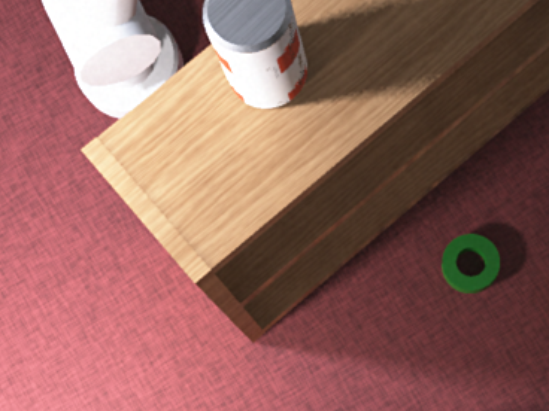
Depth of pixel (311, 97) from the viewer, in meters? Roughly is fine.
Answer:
0.95 meters
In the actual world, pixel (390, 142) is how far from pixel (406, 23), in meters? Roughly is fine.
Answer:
0.16 meters
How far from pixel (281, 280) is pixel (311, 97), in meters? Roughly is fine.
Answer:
0.32 meters
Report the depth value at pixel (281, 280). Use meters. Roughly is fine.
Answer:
1.22 meters
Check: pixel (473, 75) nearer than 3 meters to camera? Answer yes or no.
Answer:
Yes
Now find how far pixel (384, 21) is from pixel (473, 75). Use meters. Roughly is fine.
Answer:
0.17 meters
